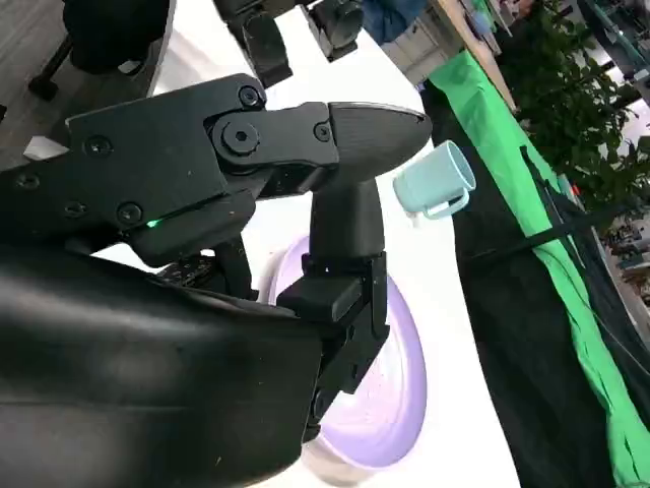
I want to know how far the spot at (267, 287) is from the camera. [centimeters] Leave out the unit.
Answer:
28.9
